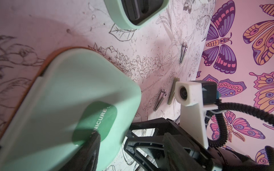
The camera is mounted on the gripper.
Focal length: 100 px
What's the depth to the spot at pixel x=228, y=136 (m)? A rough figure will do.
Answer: 0.53 meters
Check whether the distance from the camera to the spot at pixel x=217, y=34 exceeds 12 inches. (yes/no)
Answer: yes
